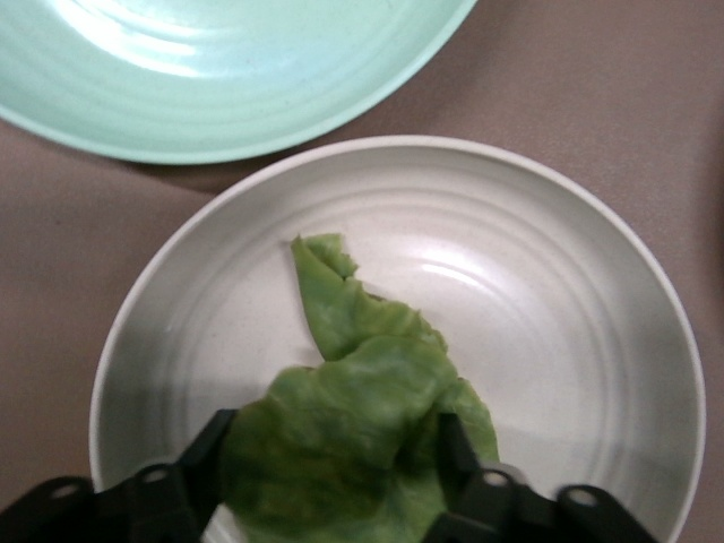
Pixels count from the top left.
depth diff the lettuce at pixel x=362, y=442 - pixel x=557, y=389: -0.026 meters
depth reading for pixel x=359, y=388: 0.137 meters
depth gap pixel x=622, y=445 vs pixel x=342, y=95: 0.028 meters
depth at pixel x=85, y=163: 0.145 meters
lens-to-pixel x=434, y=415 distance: 0.141 meters
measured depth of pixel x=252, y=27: 0.137 meters
